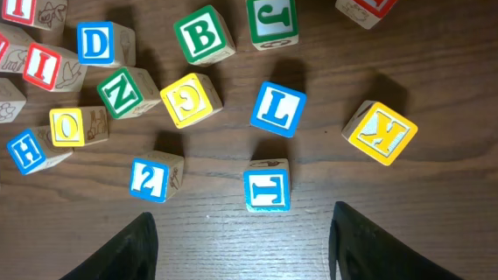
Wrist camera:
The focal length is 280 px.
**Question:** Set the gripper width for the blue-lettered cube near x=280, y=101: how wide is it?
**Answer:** 3.0 centimetres.

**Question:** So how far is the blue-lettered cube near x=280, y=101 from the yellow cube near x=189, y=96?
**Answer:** 6.2 centimetres.

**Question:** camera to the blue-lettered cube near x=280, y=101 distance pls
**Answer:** 18.4 centimetres.

